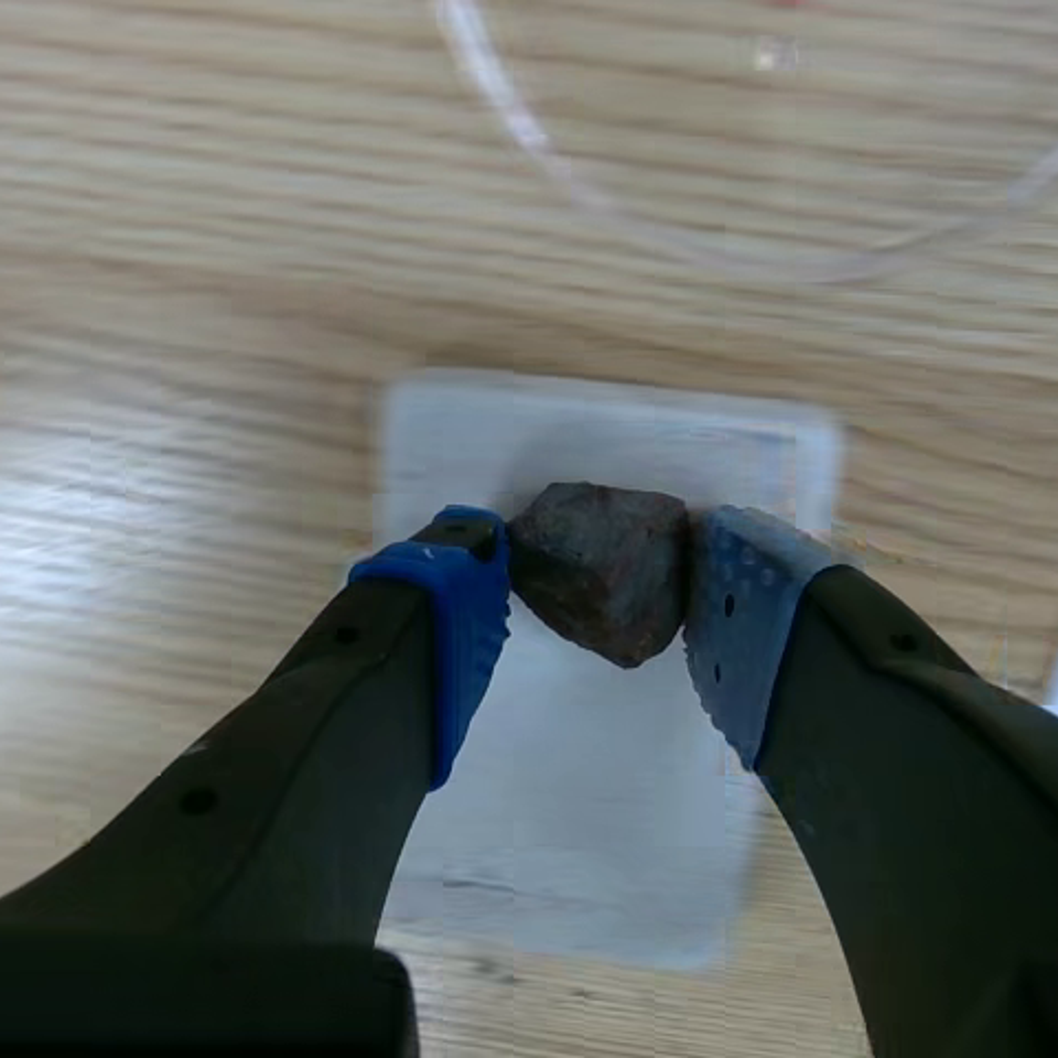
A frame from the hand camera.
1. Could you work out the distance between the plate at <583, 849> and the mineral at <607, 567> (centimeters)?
approximately 5.1 cm
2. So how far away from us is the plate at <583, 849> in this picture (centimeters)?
approximately 14.6 cm
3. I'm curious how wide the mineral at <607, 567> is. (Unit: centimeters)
approximately 2.8 cm
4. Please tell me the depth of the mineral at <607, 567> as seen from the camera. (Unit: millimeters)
approximately 129 mm
